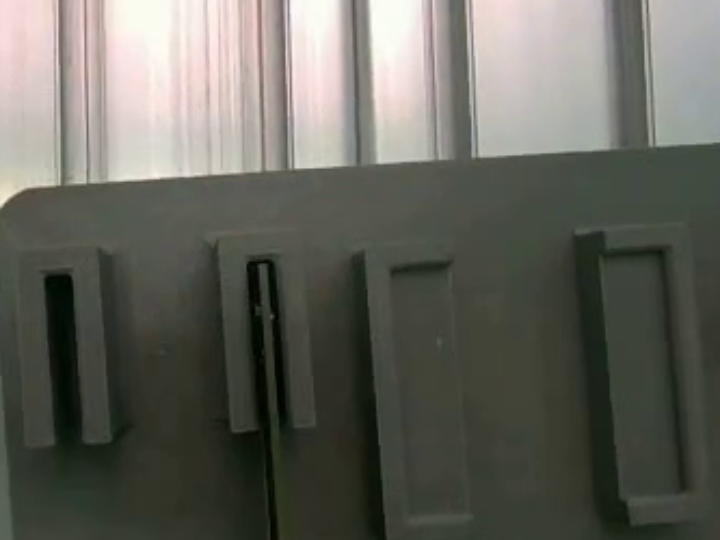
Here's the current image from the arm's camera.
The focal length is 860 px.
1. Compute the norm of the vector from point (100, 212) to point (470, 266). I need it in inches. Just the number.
3.0
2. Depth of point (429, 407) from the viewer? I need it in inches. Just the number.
6.7
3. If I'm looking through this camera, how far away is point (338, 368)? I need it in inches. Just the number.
6.9
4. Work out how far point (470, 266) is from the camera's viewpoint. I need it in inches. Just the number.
7.1
